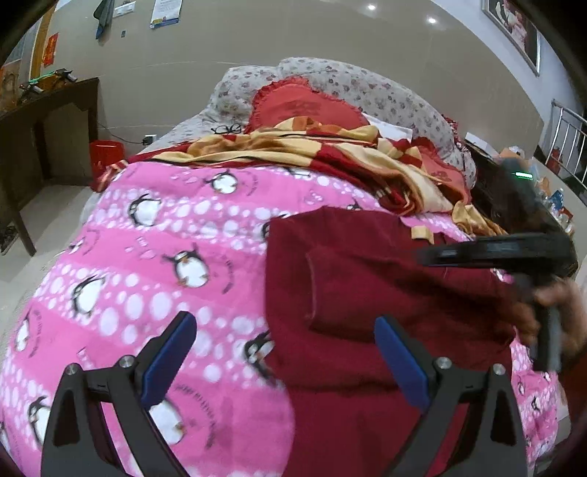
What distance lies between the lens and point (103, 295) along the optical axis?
152 millimetres

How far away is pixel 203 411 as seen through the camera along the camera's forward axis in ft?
0.43

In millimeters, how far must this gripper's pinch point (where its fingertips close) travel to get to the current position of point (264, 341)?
75

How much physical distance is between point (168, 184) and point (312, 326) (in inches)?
9.98

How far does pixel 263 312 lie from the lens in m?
0.20

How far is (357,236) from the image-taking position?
259 millimetres

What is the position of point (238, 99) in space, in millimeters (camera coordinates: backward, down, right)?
(-698, -569, -171)

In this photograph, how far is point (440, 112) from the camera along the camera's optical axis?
2.941 ft

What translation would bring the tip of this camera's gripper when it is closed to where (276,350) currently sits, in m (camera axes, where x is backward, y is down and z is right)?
(-0.041, 0.047, -0.006)

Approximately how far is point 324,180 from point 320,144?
0.12m

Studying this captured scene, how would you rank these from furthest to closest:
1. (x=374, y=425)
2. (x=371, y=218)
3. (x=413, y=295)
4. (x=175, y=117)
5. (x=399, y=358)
(x=175, y=117), (x=371, y=218), (x=413, y=295), (x=374, y=425), (x=399, y=358)

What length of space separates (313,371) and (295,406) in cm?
3.1

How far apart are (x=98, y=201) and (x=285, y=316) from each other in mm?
324

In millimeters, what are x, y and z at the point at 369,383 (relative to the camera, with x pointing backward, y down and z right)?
(-161, 115, 75)

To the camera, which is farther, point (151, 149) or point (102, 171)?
point (151, 149)

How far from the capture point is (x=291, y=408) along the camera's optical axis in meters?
0.15

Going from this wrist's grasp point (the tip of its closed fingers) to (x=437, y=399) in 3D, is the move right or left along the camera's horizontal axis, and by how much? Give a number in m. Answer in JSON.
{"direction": "right", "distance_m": 0.048}

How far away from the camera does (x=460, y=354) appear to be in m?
0.17

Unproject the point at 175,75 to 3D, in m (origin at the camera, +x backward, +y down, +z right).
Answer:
(-0.839, -0.961, -0.588)

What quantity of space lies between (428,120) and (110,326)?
47.35 inches

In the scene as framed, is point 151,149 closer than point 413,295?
No

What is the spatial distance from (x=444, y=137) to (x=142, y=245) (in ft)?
3.98

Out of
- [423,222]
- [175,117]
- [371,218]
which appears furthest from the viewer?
[175,117]

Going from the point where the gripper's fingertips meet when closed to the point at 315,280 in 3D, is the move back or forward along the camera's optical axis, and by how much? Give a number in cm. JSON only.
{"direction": "forward", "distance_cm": 6.9}

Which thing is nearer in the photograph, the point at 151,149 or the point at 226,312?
the point at 226,312

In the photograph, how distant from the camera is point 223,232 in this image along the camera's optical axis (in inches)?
9.97

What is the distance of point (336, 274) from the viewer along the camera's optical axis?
20.6 centimetres
